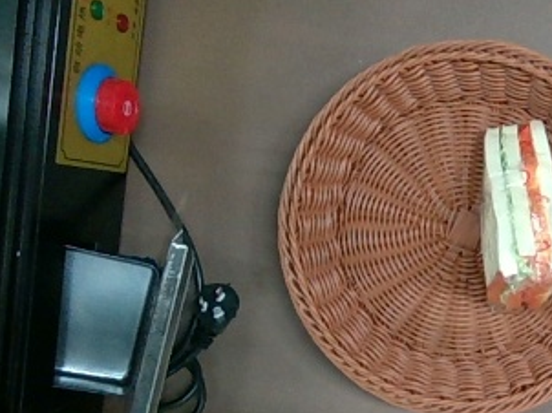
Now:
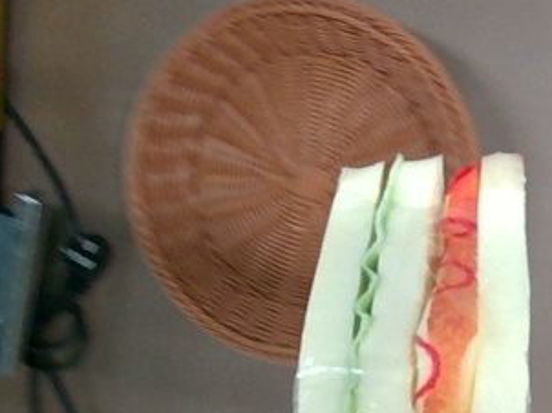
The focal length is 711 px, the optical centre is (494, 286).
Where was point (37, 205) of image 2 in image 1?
[185, 252]
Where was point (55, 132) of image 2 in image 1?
[182, 177]
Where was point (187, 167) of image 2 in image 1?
[335, 212]
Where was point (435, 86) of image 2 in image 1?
out of view
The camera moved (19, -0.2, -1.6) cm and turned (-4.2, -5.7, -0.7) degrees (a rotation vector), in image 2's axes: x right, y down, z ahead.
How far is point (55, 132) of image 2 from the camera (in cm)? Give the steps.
Same point in image 1: (182, 177)
Lens distortion: small
Corrected for the turn = (182, 177) rotated by (4.2, 5.7, 0.7) degrees = (261, 125)
Parallax in x = 261 − 55 = 206 px
Pixels from centre = 261 − 494 = -233 px
Depth = (focal length × move right − pixels from centre × move ahead) ÷ parallax = (711 × 19 − (-233) × (-1.6)) ÷ 206 = (13509 − 372.8) ÷ 206 = 13136.2 ÷ 206 = 63.8 cm
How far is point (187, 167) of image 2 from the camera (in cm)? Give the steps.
Same point in image 1: (335, 212)
Lens distortion: small
Corrected for the turn = (335, 212) rotated by (4.2, 5.7, 0.7) degrees = (408, 159)
Parallax in x = 408 − 187 = 221 px
Pixels from centre = 408 − 494 = -86 px
Depth = (focal length × move right − pixels from centre × move ahead) ÷ parallax = (711 × 19 − (-86) × (-1.6)) ÷ 221 = (13509 − 137.6) ÷ 221 = 13371.4 ÷ 221 = 60.5 cm
